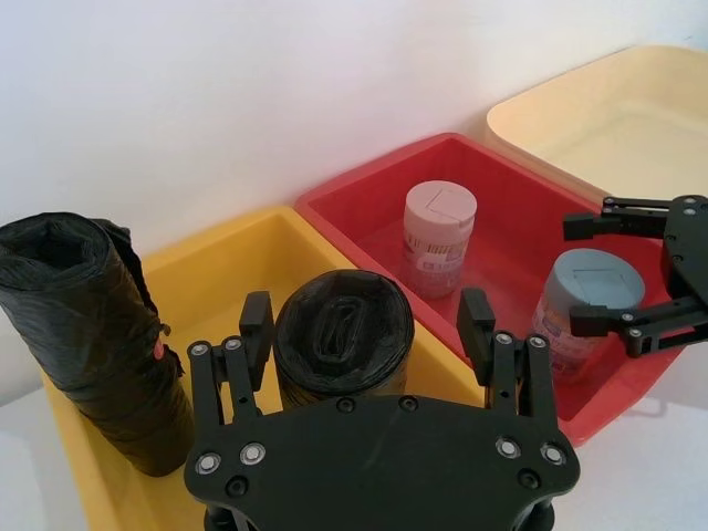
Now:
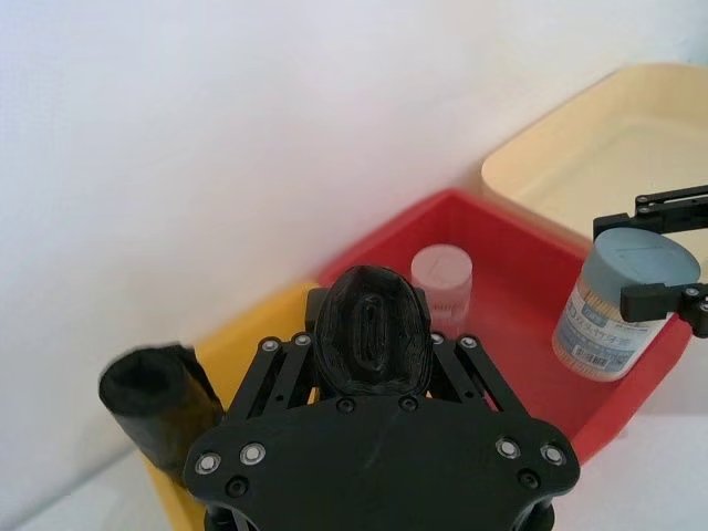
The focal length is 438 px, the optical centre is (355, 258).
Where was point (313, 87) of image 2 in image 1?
out of view
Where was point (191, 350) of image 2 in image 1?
[125, 231]
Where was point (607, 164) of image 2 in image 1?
[608, 143]
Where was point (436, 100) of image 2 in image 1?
[451, 23]
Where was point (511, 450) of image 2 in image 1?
on the gripper
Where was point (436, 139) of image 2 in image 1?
[443, 73]
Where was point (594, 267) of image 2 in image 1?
moved
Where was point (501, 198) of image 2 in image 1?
[507, 147]
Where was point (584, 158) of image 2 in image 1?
[584, 135]
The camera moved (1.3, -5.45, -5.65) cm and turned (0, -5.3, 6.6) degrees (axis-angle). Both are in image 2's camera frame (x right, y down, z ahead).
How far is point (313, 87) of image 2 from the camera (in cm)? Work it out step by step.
In image 1: out of view, so can't triangulate
Depth by eye ≈ 32.9 cm
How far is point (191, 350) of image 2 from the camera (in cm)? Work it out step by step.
In image 1: (125, 231)
Lens distortion: small
Without the rotation = (125, 231) rotated by (0, 5.3, -6.6) degrees = (173, 255)
Parallax in y = 255 - 350 = -95 px
Pixels from centre = 255 - 258 = -3 px
Depth = (focal length × move down - pixels from centre × move ahead) / parallax = (438 × (-5.45) - (-3) × (-5.65)) / (-95) = (-2387.1 - 16.95) / (-95) = -2404.05 / (-95) = 25.3 cm
